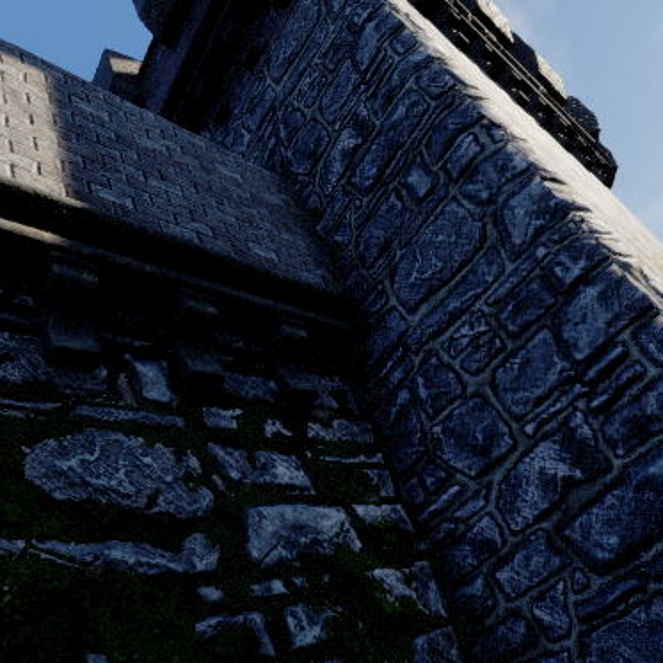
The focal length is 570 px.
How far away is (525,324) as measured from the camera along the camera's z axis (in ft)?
16.2

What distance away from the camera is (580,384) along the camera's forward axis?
4385 millimetres

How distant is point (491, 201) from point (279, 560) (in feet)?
12.5

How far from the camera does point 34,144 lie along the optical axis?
545cm

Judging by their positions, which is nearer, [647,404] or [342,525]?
[647,404]

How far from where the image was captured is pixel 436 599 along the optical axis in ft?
15.3

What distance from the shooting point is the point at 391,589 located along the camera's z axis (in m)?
4.49

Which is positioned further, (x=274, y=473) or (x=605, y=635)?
(x=274, y=473)

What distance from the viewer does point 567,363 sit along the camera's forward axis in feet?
14.8

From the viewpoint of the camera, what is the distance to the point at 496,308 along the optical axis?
5.23 meters

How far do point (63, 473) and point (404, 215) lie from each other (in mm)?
4304

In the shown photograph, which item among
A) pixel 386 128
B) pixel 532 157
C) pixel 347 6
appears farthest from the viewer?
pixel 347 6

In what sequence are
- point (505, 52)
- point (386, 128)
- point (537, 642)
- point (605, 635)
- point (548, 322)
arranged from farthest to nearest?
point (505, 52)
point (386, 128)
point (548, 322)
point (537, 642)
point (605, 635)

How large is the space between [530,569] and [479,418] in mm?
1424

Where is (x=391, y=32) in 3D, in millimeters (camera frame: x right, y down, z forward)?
(804, -3525, 7481)

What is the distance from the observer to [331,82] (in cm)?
821

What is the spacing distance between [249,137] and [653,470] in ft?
26.2

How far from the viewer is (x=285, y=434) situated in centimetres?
523

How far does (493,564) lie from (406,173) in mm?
4311

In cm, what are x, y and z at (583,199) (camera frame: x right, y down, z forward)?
(244, -124, 542)

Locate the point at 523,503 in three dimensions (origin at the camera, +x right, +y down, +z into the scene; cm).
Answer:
(164, 147, 452)

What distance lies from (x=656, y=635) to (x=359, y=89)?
269 inches

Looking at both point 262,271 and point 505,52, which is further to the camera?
point 505,52
